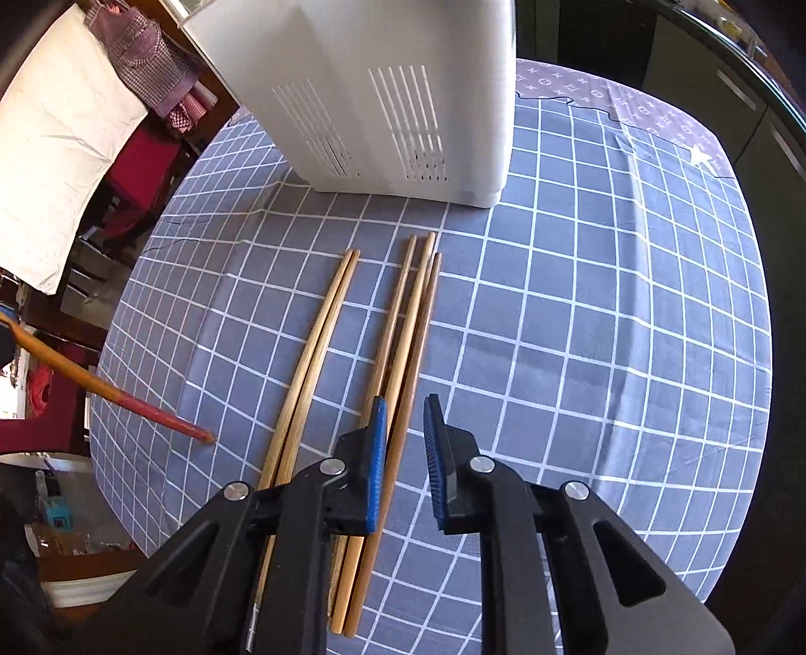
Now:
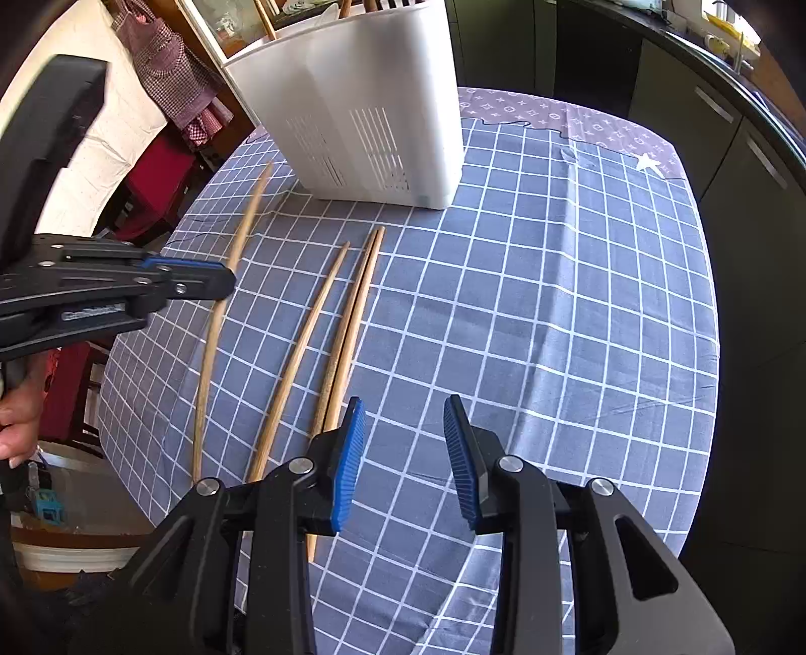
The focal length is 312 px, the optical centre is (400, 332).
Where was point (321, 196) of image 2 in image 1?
[322, 188]
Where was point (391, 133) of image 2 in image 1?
[431, 105]
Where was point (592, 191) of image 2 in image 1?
[655, 190]
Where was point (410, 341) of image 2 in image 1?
[461, 395]
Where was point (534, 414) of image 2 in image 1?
[607, 479]
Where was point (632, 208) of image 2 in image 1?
[696, 213]
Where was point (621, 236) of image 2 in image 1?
[689, 249]
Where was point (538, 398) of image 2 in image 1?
[614, 460]
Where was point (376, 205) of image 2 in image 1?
[398, 201]
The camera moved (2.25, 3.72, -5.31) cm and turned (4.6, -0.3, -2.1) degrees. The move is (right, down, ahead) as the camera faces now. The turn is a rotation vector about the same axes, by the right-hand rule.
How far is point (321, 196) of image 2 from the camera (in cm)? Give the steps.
Same point in image 1: (322, 188)
Lens distortion: too large to triangulate
Depth ≈ 25.5 cm
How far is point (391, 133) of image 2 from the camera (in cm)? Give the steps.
Same point in image 1: (431, 105)
Lens distortion: too large to triangulate
Depth ≈ 16.3 cm
